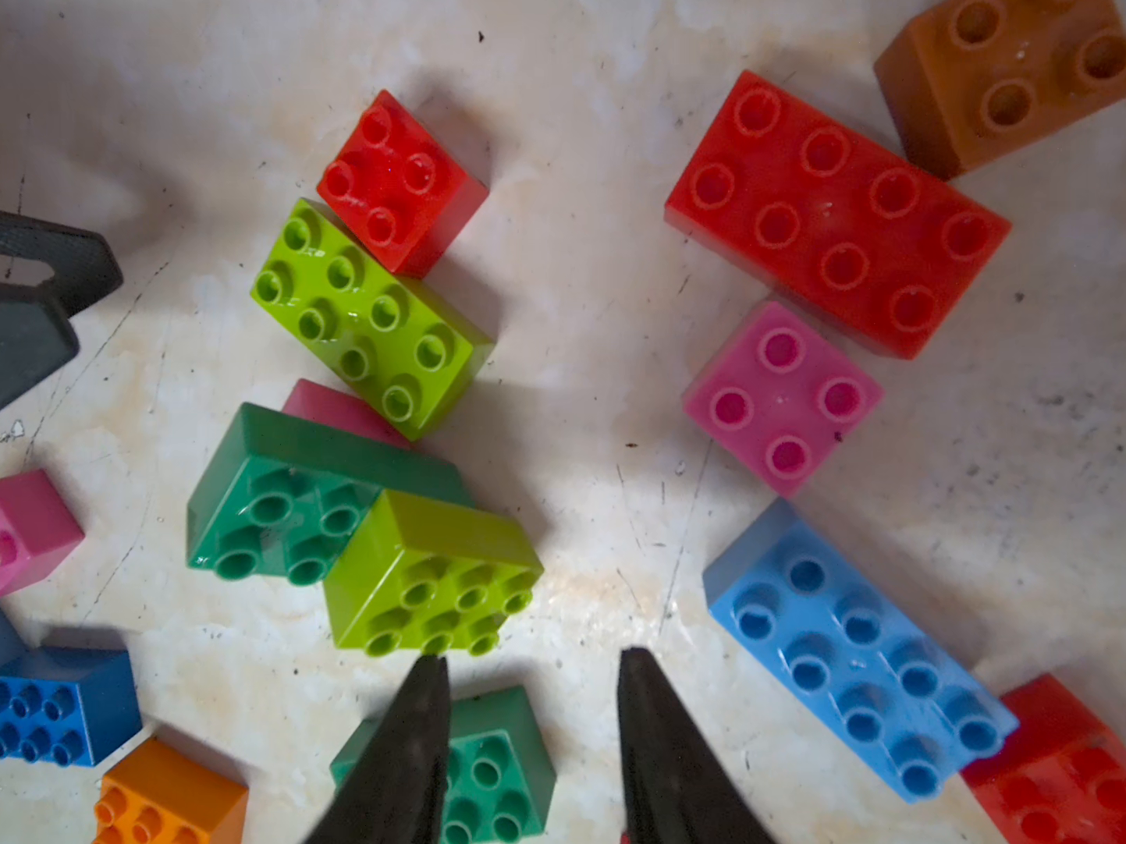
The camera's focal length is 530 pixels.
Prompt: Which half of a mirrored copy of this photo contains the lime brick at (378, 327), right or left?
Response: right

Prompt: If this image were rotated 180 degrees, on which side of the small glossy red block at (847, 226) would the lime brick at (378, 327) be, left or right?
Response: right

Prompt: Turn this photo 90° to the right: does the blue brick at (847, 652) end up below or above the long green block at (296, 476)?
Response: below

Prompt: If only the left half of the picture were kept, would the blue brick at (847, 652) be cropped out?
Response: yes

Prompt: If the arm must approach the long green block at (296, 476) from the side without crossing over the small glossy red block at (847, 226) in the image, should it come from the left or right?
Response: left

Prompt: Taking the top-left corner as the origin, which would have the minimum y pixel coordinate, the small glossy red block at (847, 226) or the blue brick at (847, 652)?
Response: the small glossy red block

